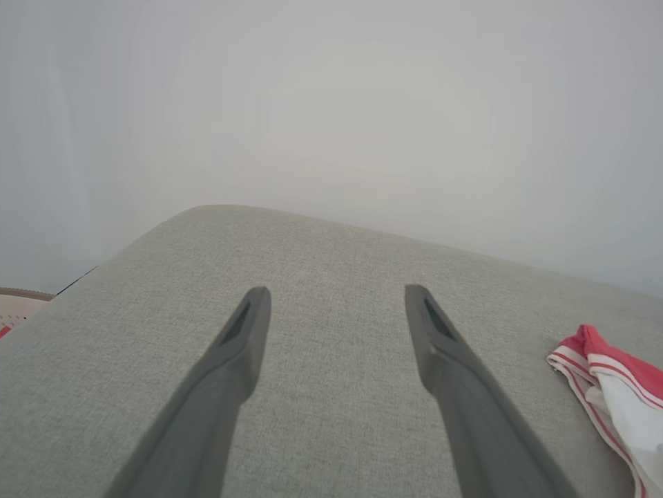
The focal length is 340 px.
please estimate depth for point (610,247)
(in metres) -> around 0.612 metres
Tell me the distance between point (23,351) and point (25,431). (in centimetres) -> around 6.7 centimetres
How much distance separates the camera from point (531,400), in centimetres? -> around 25.3 centimetres
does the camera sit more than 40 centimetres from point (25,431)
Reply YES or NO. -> NO
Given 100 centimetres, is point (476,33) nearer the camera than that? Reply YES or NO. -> YES
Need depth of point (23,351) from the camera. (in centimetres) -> around 23.6 centimetres
